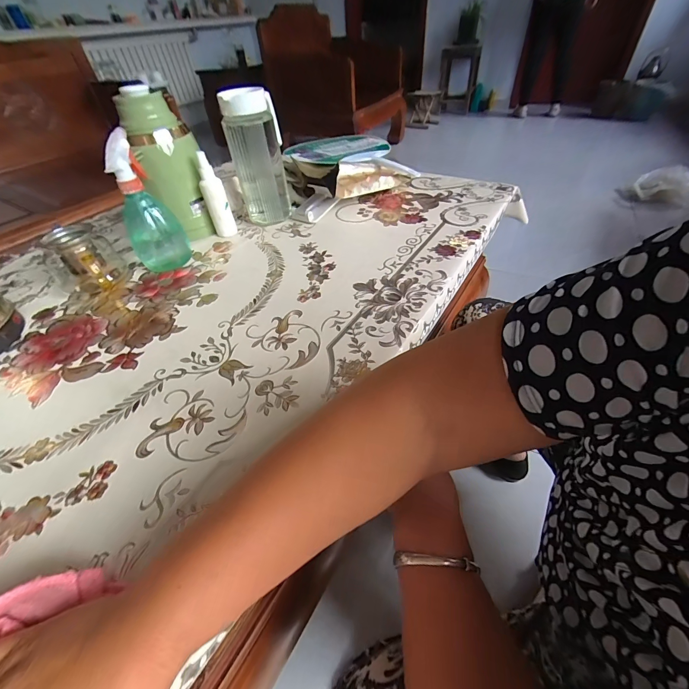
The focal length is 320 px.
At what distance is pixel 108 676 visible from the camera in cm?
16.2

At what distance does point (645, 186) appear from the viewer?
1594 mm

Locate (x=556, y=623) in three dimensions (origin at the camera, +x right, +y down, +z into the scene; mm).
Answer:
(210, 277, 318)

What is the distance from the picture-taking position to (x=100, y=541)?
10.03 inches

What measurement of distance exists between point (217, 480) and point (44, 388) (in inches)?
10.30

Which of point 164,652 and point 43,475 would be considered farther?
point 43,475

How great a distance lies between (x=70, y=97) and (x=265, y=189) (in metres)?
1.562

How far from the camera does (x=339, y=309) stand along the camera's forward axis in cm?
43.4

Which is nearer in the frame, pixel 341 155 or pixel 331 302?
pixel 331 302

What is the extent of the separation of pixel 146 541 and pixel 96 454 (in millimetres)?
112

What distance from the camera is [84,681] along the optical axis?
0.162 meters

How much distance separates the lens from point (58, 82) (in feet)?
4.507

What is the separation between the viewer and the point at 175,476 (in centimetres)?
28.7

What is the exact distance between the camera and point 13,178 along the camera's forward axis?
51.70 inches

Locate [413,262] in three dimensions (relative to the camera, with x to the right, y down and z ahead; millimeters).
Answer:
(109, -128, 502)

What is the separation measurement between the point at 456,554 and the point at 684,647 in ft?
0.415

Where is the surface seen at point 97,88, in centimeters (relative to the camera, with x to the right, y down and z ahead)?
(-111.7, -115.8, 144.8)

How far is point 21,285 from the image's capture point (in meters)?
0.538

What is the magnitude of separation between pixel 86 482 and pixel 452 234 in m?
0.584

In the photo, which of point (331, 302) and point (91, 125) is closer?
point (331, 302)

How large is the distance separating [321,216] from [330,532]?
1.811 ft

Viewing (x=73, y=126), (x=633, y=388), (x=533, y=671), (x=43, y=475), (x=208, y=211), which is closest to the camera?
(x=633, y=388)

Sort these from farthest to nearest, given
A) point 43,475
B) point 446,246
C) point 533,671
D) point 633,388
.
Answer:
point 446,246
point 43,475
point 533,671
point 633,388
